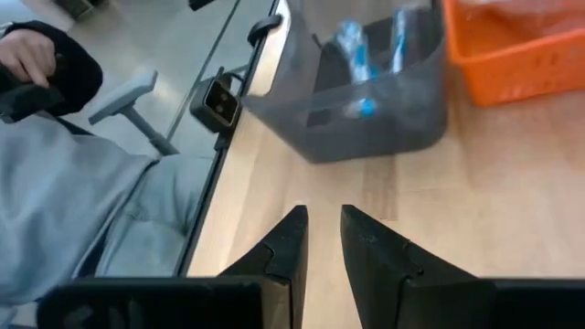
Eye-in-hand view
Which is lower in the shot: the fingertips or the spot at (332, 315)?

the spot at (332, 315)

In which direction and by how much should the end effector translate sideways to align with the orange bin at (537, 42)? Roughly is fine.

right 12 cm

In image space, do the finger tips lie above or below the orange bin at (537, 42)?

below

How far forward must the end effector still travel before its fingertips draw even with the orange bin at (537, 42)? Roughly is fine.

7 cm

